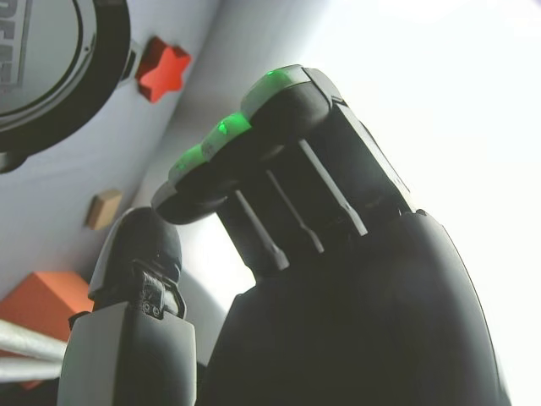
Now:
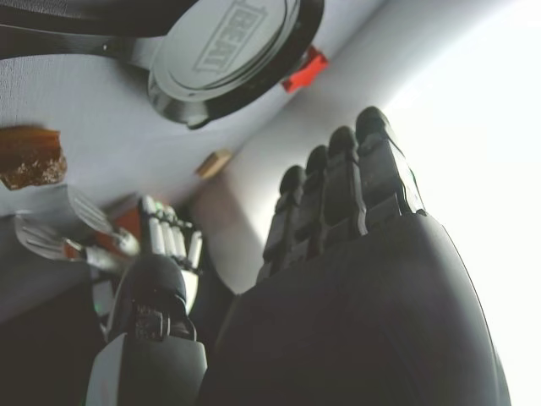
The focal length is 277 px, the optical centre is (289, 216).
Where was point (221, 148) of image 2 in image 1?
[105, 188]
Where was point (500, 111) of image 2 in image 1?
[398, 64]
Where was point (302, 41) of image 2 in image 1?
[117, 25]
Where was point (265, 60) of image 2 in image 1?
[82, 62]
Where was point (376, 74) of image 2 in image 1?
[255, 59]
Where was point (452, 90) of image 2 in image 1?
[341, 54]
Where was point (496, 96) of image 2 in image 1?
[389, 48]
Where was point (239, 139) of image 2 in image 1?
[126, 172]
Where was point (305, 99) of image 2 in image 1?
[189, 107]
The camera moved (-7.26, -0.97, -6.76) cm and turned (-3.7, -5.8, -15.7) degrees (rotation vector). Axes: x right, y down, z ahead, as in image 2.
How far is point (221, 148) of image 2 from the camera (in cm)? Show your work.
In image 1: (105, 188)
Lens distortion: small
Without the rotation = (105, 188) rotated by (3.7, 5.8, 15.7) degrees = (156, 129)
Disparity in x = 156 - 221 = -65 px
Pixels from centre = 156 - 289 = -133 px
Depth = (focal length * move right - pixels from centre * move ahead) / disparity = (277 * (-7.26) - (-133) * (-6.76)) / (-65) = (-2011.02 - 899.08) / (-65) = -2910.1 / (-65) = 44.8 cm
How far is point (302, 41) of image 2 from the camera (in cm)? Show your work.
In image 1: (117, 25)
Lens distortion: small
Without the rotation = (117, 25) rotated by (3.7, 5.8, 15.7) degrees = (205, -29)
Disparity in x = 205 - 302 = -97 px
Pixels from centre = 205 - 289 = -84 px
Depth = (focal length * move right - pixels from centre * move ahead) / disparity = (277 * (-7.26) - (-84) * (-6.76)) / (-97) = (-2011.02 - 567.84) / (-97) = -2578.86 / (-97) = 26.6 cm
